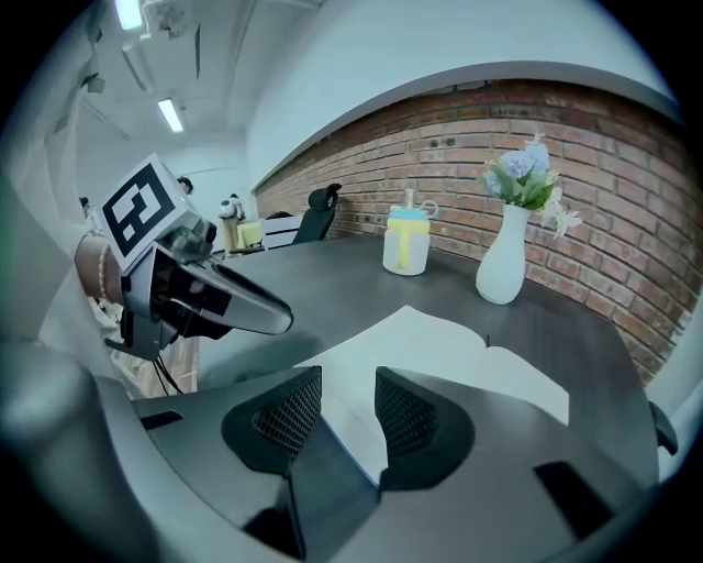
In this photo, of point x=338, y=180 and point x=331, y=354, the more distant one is point x=338, y=180.
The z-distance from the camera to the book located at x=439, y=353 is 7.5 inches.
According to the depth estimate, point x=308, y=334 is 9.5 inches from the camera.
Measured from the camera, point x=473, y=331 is 9.0 inches away.
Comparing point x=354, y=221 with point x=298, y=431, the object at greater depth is point x=354, y=221.
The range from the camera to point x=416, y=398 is 2.4 inches.
